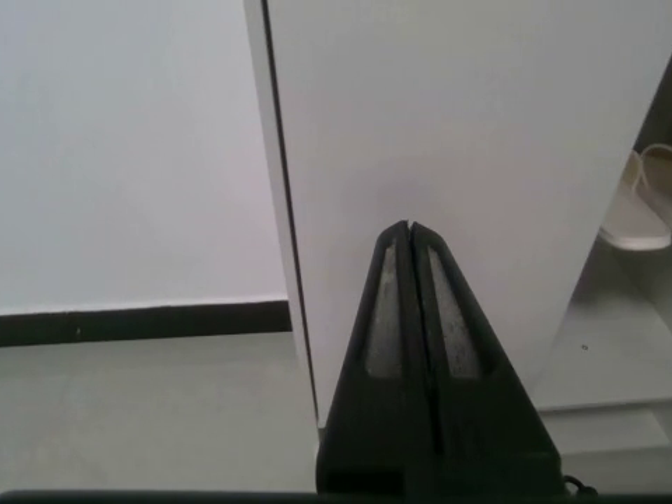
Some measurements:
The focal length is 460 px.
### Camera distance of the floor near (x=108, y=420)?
27 inches.

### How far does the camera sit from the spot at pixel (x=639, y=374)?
21 inches.

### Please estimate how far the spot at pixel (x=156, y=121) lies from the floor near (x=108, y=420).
17 inches.

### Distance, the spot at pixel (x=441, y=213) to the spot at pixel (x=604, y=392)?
15 inches.

